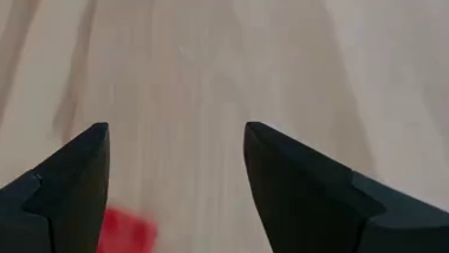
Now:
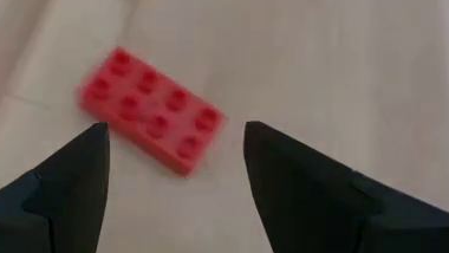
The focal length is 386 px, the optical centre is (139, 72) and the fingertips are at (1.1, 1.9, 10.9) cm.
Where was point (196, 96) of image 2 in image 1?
[128, 213]
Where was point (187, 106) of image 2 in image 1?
[120, 226]
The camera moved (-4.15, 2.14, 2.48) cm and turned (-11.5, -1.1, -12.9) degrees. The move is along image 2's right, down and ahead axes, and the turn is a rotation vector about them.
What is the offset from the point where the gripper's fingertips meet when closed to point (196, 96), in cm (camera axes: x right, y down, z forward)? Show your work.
Match in image 1: (128, 213)
Lens distortion: small
Without the rotation = (128, 213) rotated by (11.5, 1.1, 12.9) degrees = (115, 126)
Shift in x = 115 − 196 = -81 px
Pixels from centre = 115 − 139 = -24 px
Depth = (focal length × move right − pixels from centre × move ahead) / shift = (386 × (-4.15) − (-24) × 2.48) / (-81) = (-1601.9 − (-59.52)) / (-81) = -1542.38 / (-81) = 19.0 cm
Right of the camera = (x − centre x) × depth / focal length = (196 − 139) × 19.0 / 386 = 2.8 cm
Down from the camera = (y − centre y) × depth / focal length = (96 − 72) × 19.0 / 386 = 1.2 cm
From the fingertips = (right, down, depth) − fingertips = (2.8, 1.2, 19.0) − (1.1, 1.9, 10.9) = (1.7, -0.7, 8.1) cm
Would closing now pinch that exact spot? no
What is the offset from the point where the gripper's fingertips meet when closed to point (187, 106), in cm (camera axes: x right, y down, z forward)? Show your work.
Match in image 1: (120, 226)
Lens distortion: small
Without the rotation = (120, 226) rotated by (11.5, 1.1, 12.9) degrees = (105, 136)
Shift in x = 105 − 187 = -82 px
Pixels from centre = 105 − 139 = -34 px
Depth = (focal length × move right − pixels from centre × move ahead) / shift = (386 × (-4.15) − (-34) × 2.48) / (-82) = (-1601.9 − (-84.32)) / (-82) = -1517.58 / (-82) = 18.5 cm
Right of the camera = (x − centre x) × depth / focal length = (187 − 139) × 18.5 / 386 = 2.3 cm
Down from the camera = (y − centre y) × depth / focal length = (106 − 72) × 18.5 / 386 = 1.6 cm
From the fingertips = (right, down, depth) − fingertips = (2.3, 1.6, 18.5) − (1.1, 1.9, 10.9) = (1.2, -0.3, 7.6) cm
Would closing now pinch that exact spot? no
